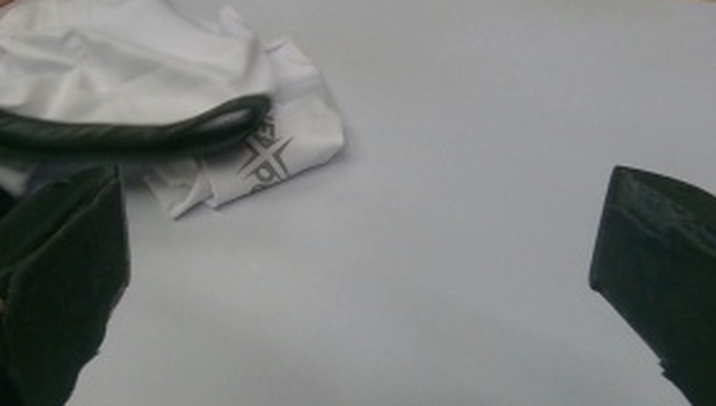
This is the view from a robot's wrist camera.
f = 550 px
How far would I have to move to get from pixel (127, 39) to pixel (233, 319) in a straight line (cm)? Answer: 17.4 cm
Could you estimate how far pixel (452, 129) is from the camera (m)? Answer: 0.276 m
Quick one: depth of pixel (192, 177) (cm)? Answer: 24.0 cm
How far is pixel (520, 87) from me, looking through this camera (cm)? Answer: 30.1 cm
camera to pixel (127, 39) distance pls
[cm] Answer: 28.1 cm
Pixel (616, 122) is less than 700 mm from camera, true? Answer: Yep
